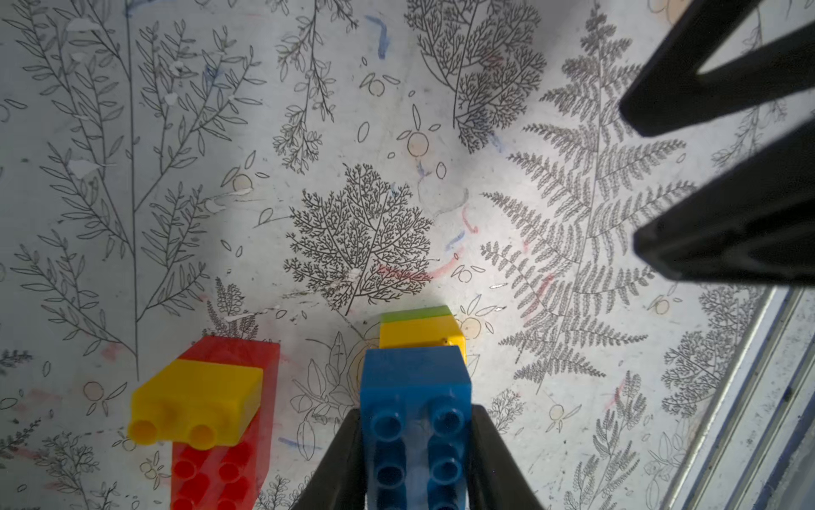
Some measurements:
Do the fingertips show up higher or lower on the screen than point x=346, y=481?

higher

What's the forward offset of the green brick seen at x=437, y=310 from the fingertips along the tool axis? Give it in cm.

roughly 4.3 centimeters

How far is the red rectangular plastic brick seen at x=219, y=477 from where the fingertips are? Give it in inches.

roughly 3.3 inches

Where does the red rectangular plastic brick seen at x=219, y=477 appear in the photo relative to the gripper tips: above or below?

below

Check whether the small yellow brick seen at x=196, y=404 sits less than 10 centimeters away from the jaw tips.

yep

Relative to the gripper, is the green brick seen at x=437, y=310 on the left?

nope

